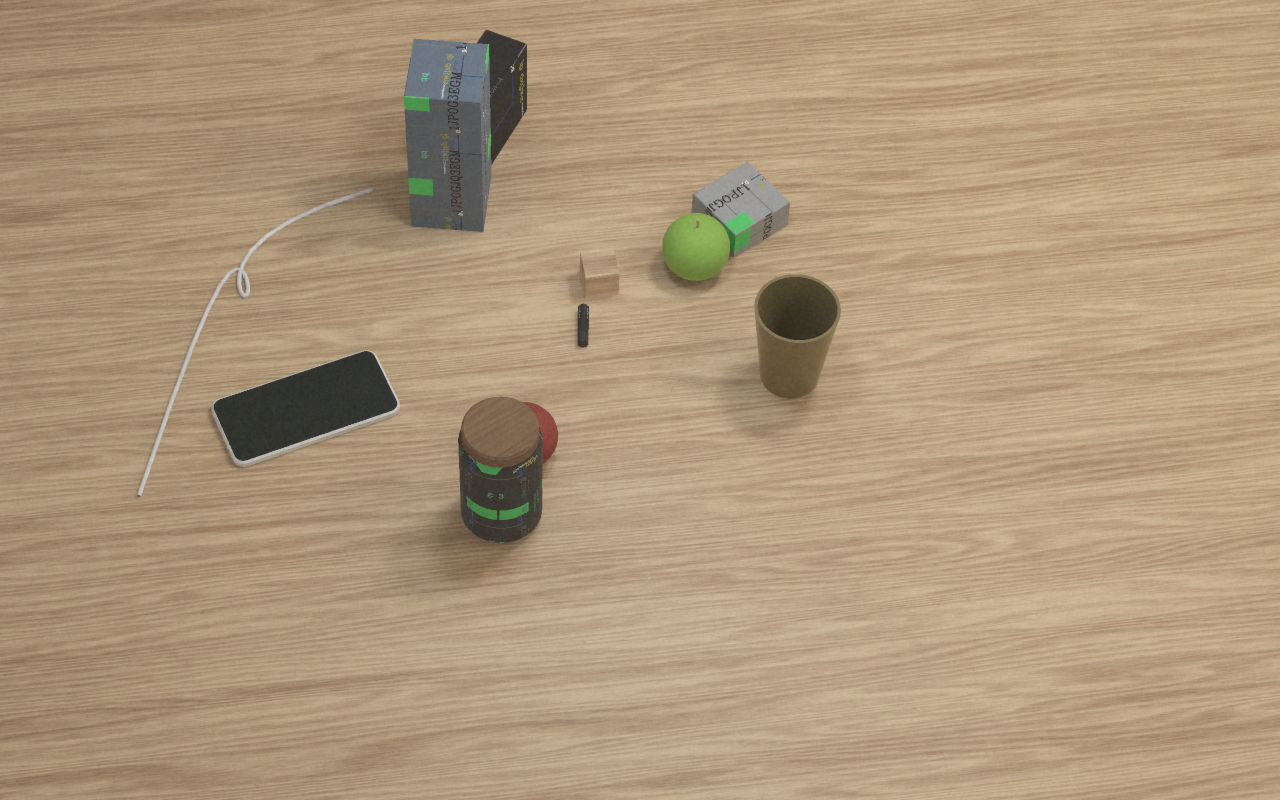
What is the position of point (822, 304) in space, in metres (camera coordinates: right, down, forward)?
(0.166, -0.087, 2.559)

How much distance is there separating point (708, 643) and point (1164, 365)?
0.530 meters

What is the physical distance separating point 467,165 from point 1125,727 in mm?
791

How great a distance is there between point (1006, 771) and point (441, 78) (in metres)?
0.802

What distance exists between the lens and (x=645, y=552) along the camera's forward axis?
2.490 meters

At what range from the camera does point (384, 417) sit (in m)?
2.561

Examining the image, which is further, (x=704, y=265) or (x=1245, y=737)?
(x=704, y=265)

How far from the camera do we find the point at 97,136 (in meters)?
2.754

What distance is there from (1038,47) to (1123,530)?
1.925 feet

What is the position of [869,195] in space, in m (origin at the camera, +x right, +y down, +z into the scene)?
(0.223, -0.199, 2.740)

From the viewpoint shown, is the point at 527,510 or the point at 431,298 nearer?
the point at 527,510

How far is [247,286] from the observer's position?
2.646m

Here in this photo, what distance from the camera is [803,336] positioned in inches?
102.44

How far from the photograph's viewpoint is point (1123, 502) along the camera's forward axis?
2536mm

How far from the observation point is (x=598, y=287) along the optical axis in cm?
264.4

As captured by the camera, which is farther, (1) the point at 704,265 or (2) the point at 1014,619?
(1) the point at 704,265

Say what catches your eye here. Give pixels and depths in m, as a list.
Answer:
- battery (583, 325): 2.622 m
- phone (305, 408): 2.560 m

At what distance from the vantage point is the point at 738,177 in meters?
2.701
